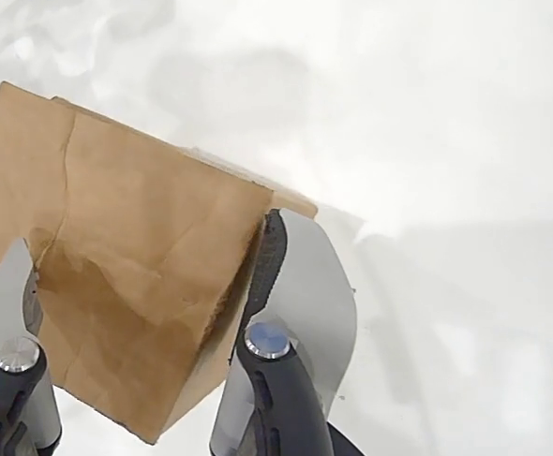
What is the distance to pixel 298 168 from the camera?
0.643 feet

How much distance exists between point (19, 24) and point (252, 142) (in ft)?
0.53

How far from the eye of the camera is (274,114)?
0.20 m

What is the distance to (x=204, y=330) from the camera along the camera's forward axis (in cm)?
11.6

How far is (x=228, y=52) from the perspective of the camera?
0.669ft

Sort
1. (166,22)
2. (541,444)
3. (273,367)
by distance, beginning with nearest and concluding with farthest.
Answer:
(273,367)
(541,444)
(166,22)

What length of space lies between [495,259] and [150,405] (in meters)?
0.13

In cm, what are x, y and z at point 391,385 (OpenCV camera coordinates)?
(4.2, 6.1, 18.6)

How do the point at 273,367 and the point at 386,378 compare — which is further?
the point at 386,378

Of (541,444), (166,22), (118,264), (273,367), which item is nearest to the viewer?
(273,367)

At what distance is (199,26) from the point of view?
0.682ft

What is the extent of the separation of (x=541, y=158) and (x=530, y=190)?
0.01 m

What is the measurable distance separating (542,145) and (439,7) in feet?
0.20

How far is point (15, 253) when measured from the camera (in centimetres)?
10.0

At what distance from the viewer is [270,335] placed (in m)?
0.08

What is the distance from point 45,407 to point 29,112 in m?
0.08

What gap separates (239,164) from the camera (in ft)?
0.66

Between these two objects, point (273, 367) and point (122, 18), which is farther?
point (122, 18)

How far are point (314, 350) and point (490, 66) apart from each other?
0.459 ft

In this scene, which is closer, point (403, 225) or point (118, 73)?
point (403, 225)

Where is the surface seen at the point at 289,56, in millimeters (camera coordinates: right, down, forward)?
(3, -71, 198)

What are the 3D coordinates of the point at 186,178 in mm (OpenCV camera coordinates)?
(-24, -12, 112)

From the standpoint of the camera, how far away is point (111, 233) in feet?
0.37
